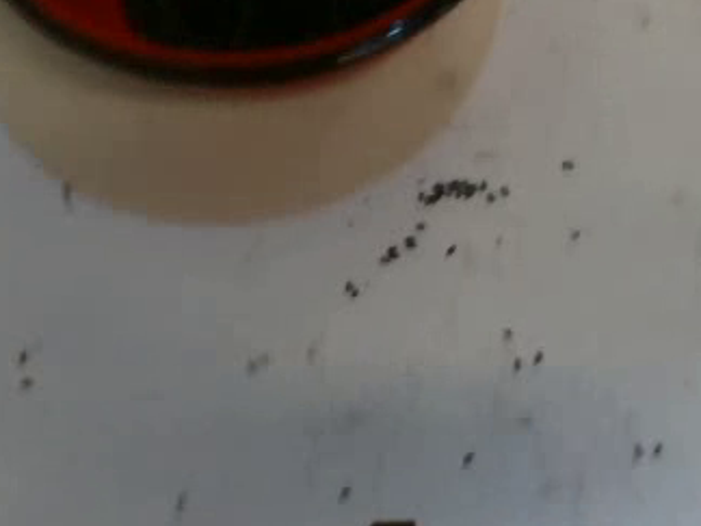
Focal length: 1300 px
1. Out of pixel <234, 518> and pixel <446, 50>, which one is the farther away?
Pixel <446, 50>
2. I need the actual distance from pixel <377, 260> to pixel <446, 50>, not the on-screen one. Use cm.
7.2 cm
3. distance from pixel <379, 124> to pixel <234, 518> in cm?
12.2 cm
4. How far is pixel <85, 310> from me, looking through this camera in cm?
37.0 cm
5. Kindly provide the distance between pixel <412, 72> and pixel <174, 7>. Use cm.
7.2 cm
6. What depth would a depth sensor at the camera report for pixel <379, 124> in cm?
38.5 cm
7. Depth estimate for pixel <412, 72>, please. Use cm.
39.2 cm
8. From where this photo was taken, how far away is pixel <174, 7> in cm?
39.4 cm
